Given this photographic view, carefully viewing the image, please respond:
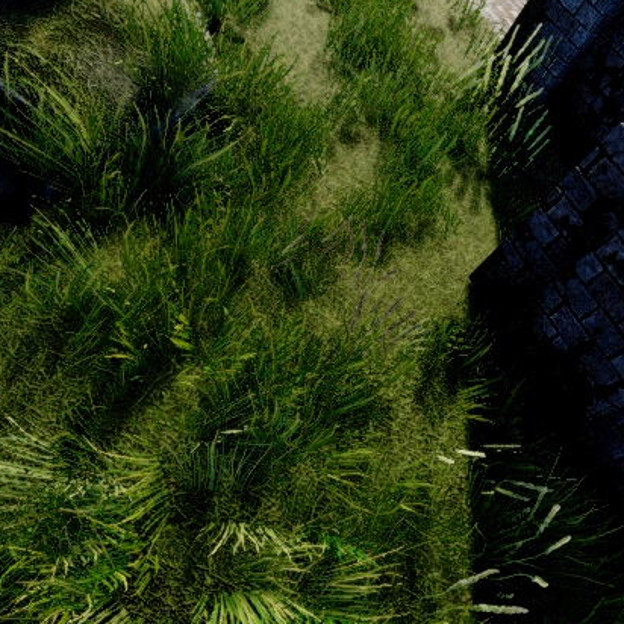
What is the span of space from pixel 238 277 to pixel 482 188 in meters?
3.23

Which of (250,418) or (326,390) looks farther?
(326,390)

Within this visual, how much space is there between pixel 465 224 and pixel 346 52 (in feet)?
9.10

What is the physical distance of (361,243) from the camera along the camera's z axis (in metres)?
4.14

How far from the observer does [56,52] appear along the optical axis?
3.76 m

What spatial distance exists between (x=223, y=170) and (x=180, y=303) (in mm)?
1377

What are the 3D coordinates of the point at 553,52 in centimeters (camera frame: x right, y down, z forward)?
(299, -317, 619)

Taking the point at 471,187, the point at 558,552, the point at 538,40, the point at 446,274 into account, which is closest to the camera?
the point at 558,552

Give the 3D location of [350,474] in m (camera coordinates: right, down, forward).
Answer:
(0.24, 1.00, 2.89)

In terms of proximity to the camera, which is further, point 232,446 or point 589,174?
point 589,174

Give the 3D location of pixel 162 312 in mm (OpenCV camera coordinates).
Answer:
(-956, 19, 3131)

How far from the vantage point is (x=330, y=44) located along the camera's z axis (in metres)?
5.87

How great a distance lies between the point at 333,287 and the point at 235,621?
2.44m

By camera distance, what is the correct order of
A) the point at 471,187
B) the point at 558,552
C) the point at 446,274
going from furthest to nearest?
the point at 471,187 > the point at 446,274 > the point at 558,552

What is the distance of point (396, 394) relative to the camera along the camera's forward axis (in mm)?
3556

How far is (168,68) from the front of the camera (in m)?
3.91

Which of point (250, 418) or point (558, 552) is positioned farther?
point (558, 552)

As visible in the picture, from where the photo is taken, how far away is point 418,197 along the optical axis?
15.2 feet

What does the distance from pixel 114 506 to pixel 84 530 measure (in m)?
0.22

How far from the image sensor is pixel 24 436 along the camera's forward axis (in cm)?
274

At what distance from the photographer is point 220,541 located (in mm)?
2426

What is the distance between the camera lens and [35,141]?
3.58 meters

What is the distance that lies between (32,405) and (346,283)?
7.83 feet
